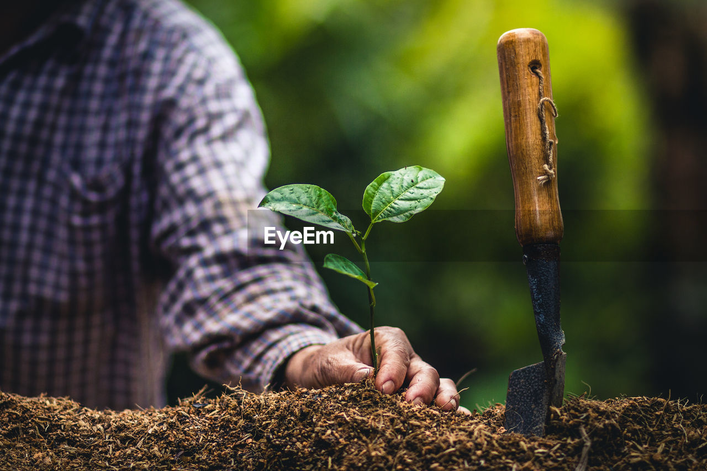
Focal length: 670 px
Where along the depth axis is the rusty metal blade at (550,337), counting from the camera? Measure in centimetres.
41.9cm
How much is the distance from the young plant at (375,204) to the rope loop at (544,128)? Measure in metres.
0.116m
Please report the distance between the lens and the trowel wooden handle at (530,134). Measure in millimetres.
424mm
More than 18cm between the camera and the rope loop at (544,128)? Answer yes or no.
yes
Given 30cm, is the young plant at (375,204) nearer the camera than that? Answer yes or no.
no
